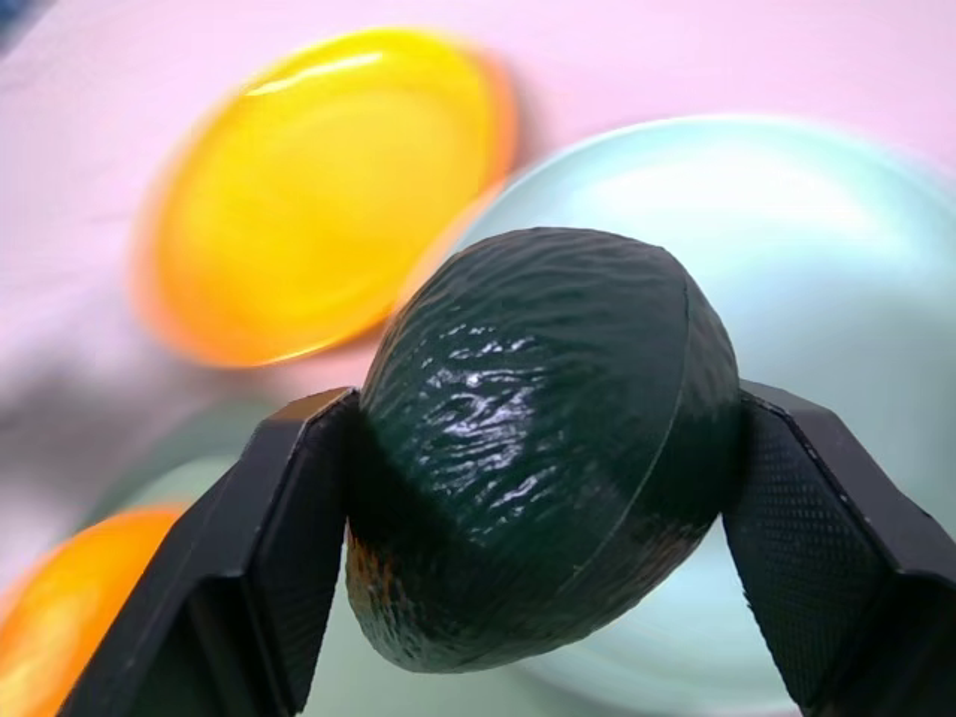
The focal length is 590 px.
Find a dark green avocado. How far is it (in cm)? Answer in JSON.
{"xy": [545, 448], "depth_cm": 7.1}
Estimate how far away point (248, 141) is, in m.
0.330
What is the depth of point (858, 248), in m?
0.189
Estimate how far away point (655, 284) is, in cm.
8.4
